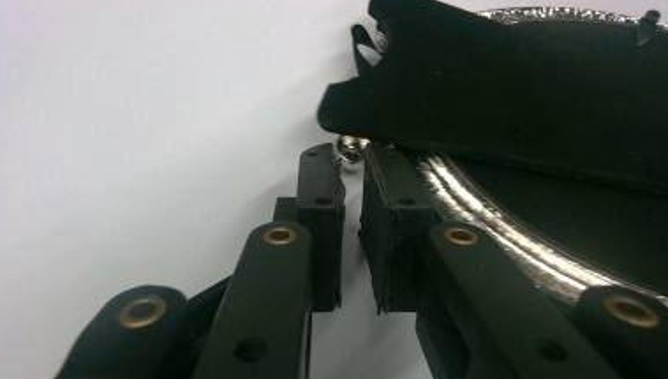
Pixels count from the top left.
camera-to-small metal stud at <351, 147> distance: 12.0 cm
greater camera distance (point <64, 270>, the black stand at <515, 96>): The black stand at <515, 96>
foreground pick, point <323, 27> vs point <409, 36>: Point <409, 36>
proximity winner point <64, 249> vs point <96, 4>: Point <64, 249>
distance between the small metal stud at <351, 147> and the black stand at <515, 96>: 5.8 cm
distance from camera to point <138, 279>: 10.7 cm
distance point <96, 4> to point <64, 270>: 12.5 cm
estimated depth of point <59, 208>: 11.5 cm
